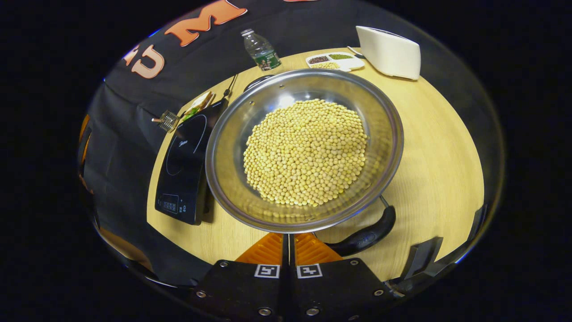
Query: Which is at less depth: pixel (260, 163) or pixel (302, 206)?
A. pixel (260, 163)
B. pixel (302, 206)
Result: B
Query: Depth estimate for pixel (209, 263), please.
A. 194 millimetres
B. 355 millimetres
Result: A
Query: Roughly how far is pixel (230, 243) from pixel (327, 117) in the actual scene?
A. 138 millimetres
B. 68 millimetres
C. 281 millimetres
Result: C
Query: What's the z-distance of pixel (250, 244) from the camera?
A. 401 millimetres
B. 1790 millimetres
C. 848 millimetres
D. 190 millimetres
Result: D
Query: how far is it pixel (239, 187) to pixel (250, 244)
A. 211 millimetres
B. 108 millimetres
Result: B
